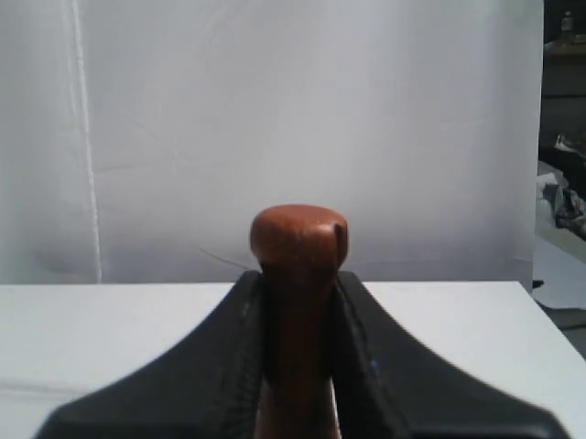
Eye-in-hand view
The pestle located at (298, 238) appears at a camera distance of 107 mm.
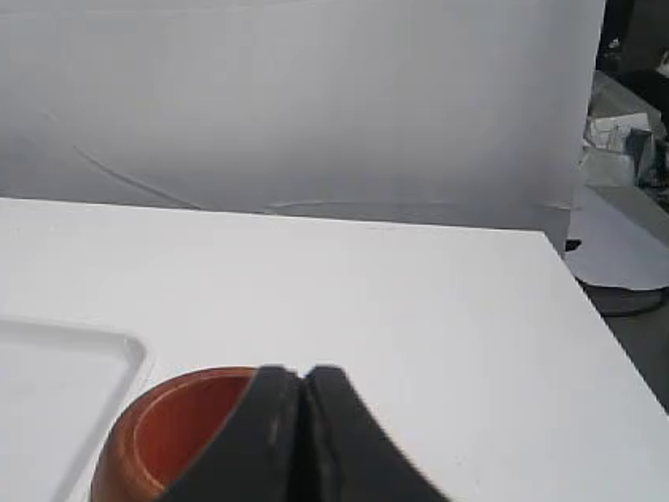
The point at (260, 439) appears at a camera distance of 91 mm.
